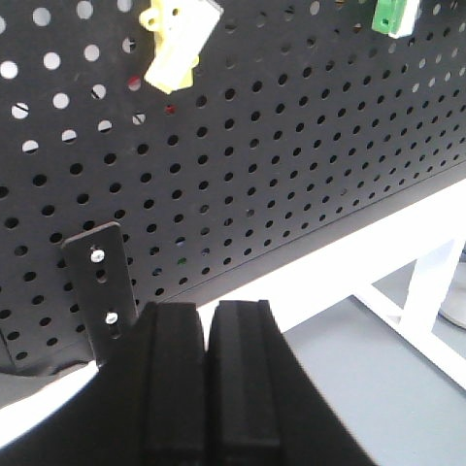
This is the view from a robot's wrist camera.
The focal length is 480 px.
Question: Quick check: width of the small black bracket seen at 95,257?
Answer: 2.8 centimetres.

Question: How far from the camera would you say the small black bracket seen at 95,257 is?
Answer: 23.5 centimetres.

